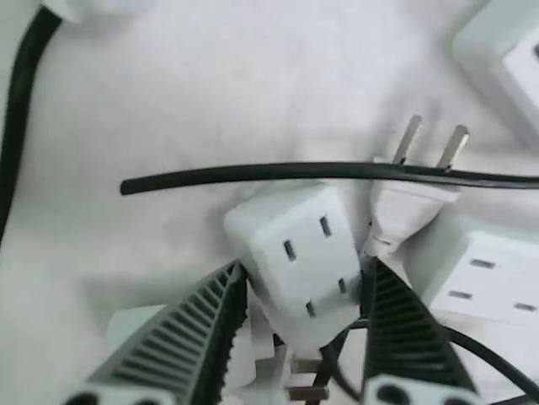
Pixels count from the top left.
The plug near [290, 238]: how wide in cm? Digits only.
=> 3.4
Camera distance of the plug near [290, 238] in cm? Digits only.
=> 10.7
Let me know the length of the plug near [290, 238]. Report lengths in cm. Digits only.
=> 5.2
